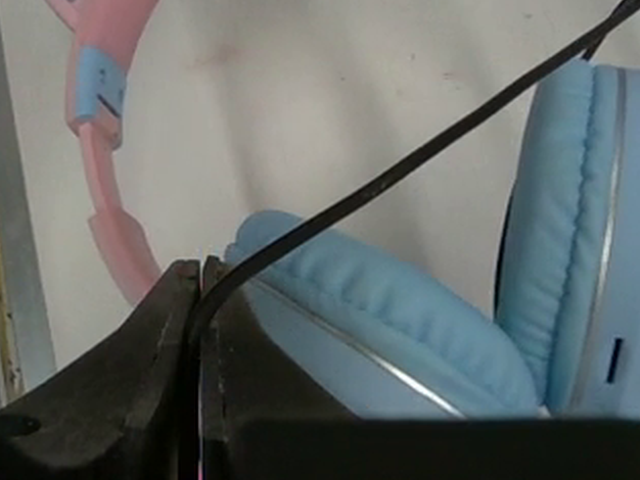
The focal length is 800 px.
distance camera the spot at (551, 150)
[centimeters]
19.0 centimeters from the camera.

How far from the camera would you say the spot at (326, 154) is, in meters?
The spot at (326, 154) sits about 0.359 meters away.

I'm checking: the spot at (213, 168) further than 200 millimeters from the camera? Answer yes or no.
Yes

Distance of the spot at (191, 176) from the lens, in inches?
14.2 inches from the camera.

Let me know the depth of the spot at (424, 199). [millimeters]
Approximately 352 millimeters.

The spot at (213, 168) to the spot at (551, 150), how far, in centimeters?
That's roughly 20.0 centimeters.

